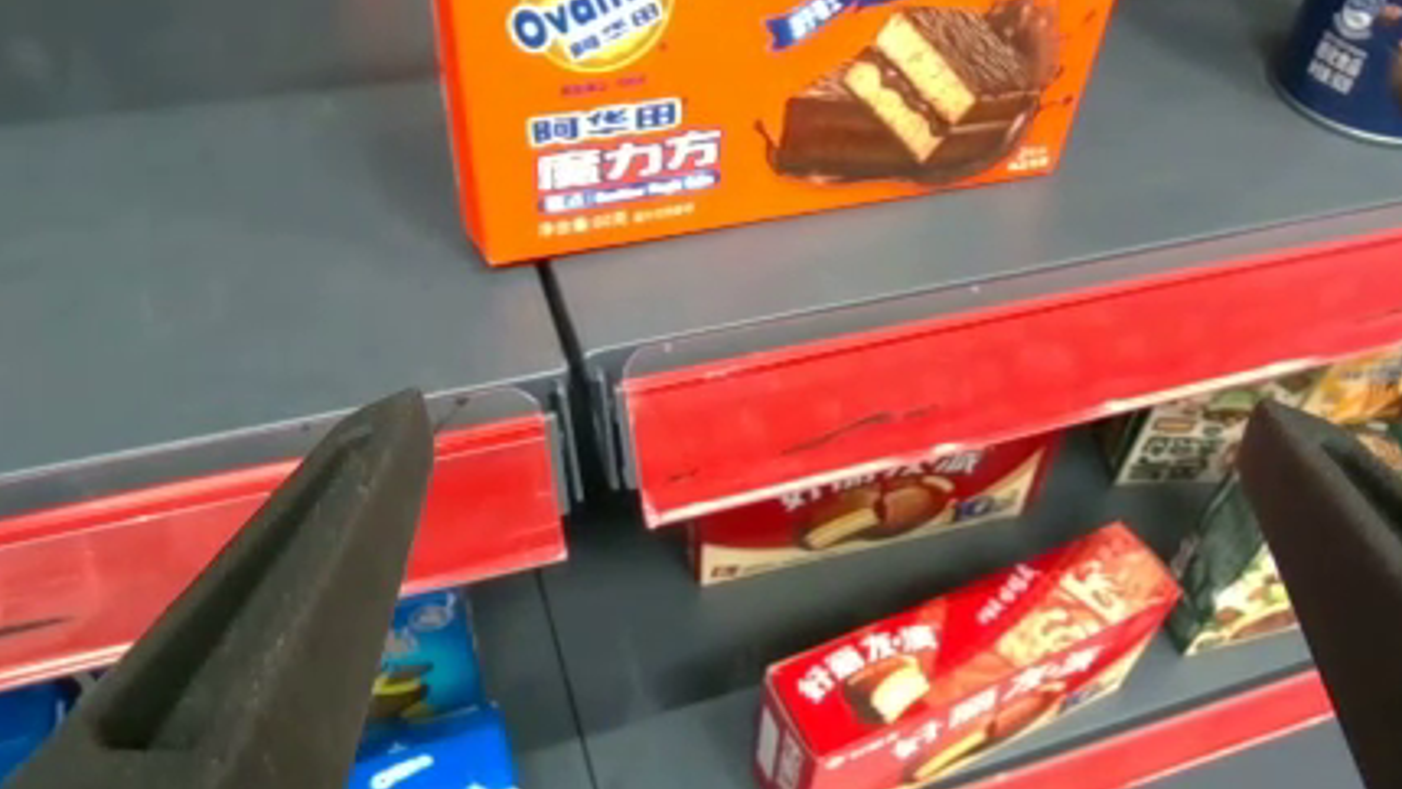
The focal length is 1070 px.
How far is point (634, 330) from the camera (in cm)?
26.6
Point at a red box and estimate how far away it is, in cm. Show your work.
Pixel: (937, 686)
Endpoints: (757, 765), (1176, 592)
Size in pixels = sqrt((1176 - 757)^2 + (765 - 592)^2) = 453 px
Real size ≈ 24.5 cm
Distance = focal length * real size / size in pixels = 1070 * 24.5 / 453 = 57.9 cm
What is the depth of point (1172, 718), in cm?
65.8
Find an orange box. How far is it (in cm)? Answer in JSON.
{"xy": [748, 50], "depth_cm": 25.2}
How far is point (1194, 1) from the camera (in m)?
0.393
